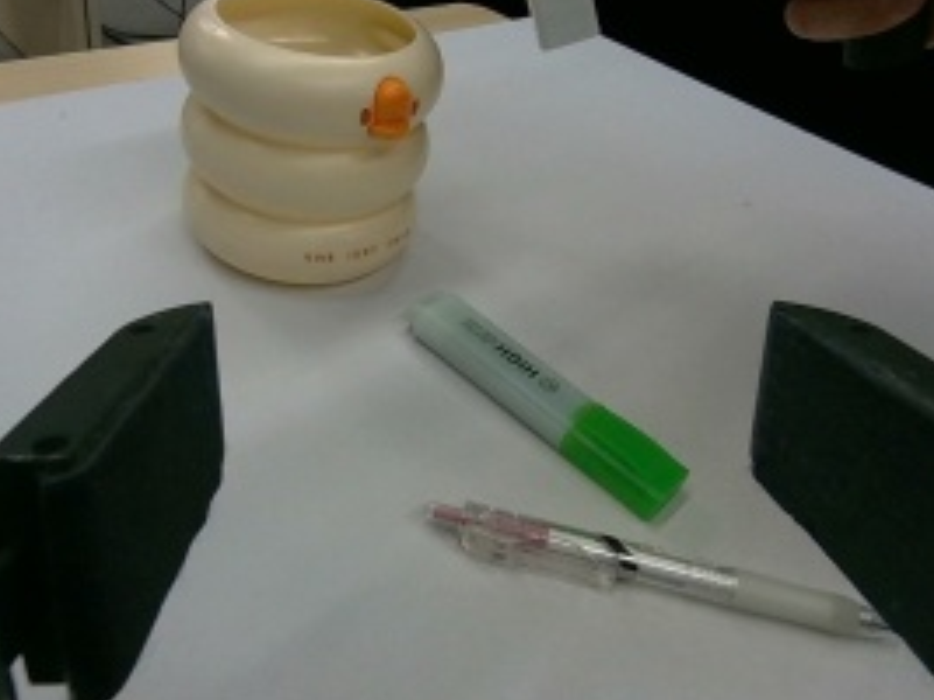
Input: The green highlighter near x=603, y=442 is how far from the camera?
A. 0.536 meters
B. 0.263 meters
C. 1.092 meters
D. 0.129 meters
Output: B
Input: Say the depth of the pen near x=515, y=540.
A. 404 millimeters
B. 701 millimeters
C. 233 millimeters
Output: C
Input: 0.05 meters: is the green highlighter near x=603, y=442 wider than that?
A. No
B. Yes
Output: A
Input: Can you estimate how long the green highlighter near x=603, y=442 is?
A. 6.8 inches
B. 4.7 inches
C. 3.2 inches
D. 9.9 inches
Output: B
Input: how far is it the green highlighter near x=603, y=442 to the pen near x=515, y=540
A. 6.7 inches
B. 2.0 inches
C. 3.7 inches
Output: B
